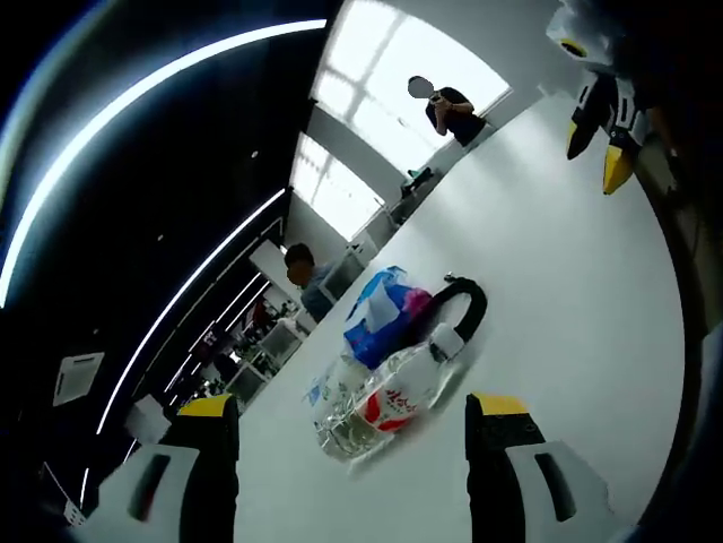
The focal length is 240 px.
1. What's the z-distance of the red-and-white label @ (377,405) from the camera? (in m)
0.198m
2. What depth does the camera see the spot at (380,293) at? (in m)
0.333m
3. Work out how far the spot at (419,458) is from the camera's viewpoint. (in m)
0.162m
4. camera to the spot at (499,373) distance pls
(in m)
0.167m
